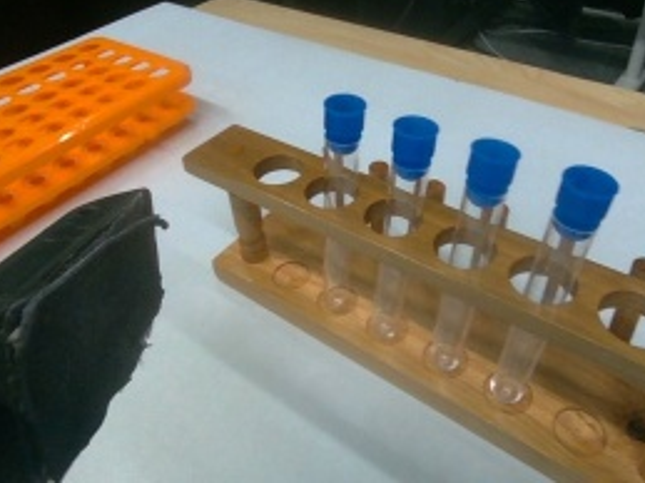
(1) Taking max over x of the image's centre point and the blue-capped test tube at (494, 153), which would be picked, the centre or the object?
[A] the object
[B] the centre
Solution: [A] the object
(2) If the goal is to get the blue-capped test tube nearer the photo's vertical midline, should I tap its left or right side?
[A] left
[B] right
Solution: [B] right
